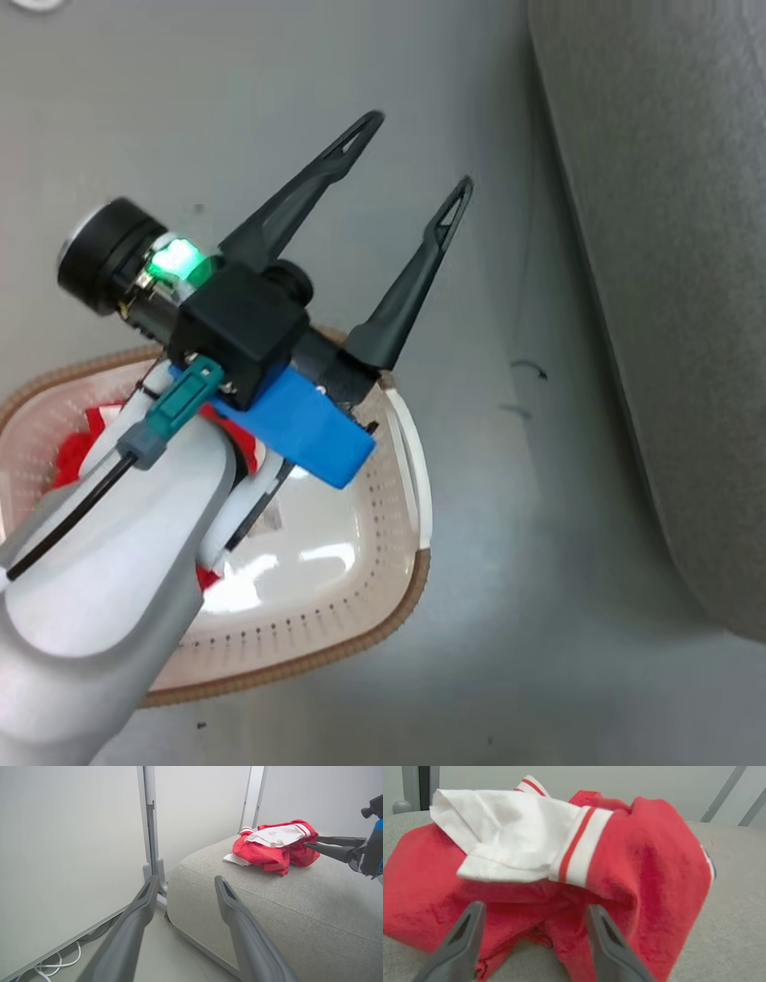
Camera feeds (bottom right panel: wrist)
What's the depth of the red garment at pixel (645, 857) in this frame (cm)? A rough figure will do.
Approx. 12 cm
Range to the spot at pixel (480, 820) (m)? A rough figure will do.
Approx. 0.15 m
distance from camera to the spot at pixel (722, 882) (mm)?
Approx. 341 mm
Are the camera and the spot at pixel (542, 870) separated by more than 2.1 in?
Yes
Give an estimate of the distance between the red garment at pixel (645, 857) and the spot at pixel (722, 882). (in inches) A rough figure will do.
Approx. 10 in
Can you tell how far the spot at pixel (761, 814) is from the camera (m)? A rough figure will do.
Approx. 1.06 m
